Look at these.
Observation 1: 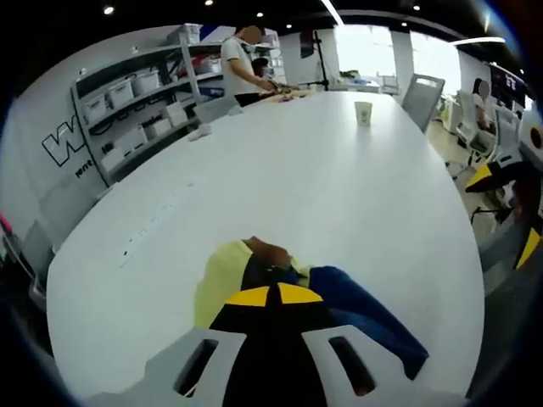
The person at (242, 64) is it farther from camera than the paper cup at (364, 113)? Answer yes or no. yes
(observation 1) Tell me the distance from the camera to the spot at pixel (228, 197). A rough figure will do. 341 mm
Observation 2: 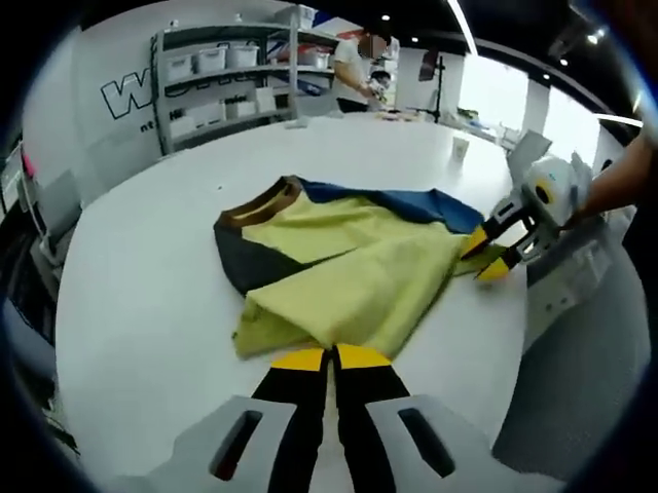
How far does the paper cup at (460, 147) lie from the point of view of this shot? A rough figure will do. 652 mm
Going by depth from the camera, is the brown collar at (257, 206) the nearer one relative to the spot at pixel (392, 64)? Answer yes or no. yes
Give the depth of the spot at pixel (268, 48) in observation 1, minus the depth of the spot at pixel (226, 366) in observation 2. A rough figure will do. 3061 mm
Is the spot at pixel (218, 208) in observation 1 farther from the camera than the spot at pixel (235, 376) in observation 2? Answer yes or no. yes
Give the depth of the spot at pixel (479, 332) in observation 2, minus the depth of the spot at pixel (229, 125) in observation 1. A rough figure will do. -669 mm
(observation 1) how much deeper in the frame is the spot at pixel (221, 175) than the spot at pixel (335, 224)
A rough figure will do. 182 mm
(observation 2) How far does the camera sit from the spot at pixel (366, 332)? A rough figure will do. 144 mm
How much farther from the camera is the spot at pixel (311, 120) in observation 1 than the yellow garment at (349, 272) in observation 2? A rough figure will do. 491 mm
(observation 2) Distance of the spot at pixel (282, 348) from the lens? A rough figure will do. 177 mm
